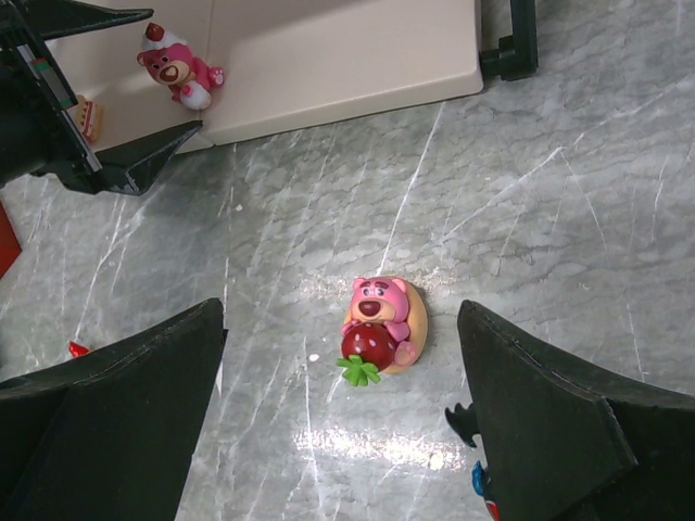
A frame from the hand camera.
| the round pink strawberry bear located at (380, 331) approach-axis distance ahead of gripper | 4.3 centimeters. |
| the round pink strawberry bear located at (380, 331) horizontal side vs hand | Right. |
